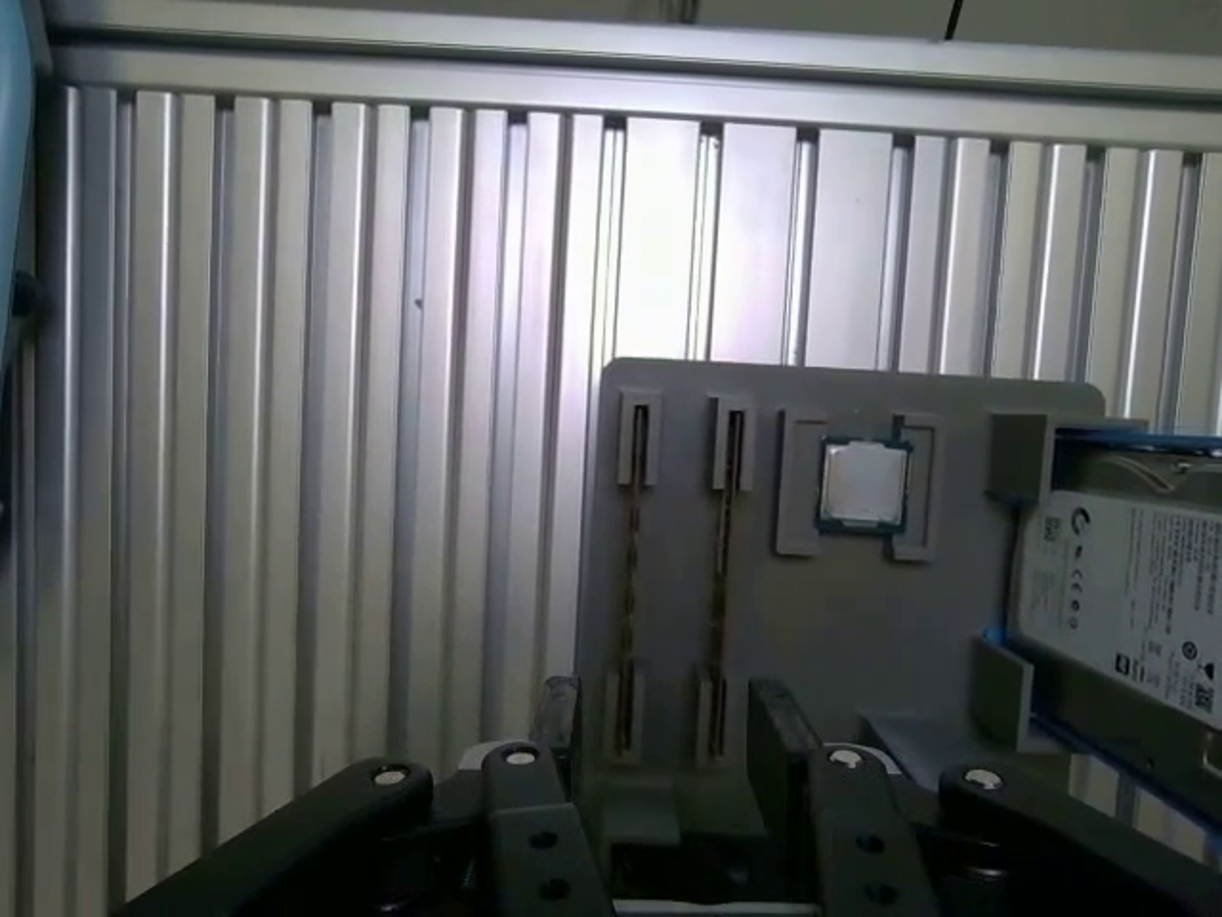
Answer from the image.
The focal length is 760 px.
**Question:** One statement says the square silver processor is right of the image centre; another says it is left. Which should be accepted, the second or the first?
**Answer:** the first

**Question:** Which half of the picture (right or left) would you mask so that the square silver processor stays visible?
**Answer:** left

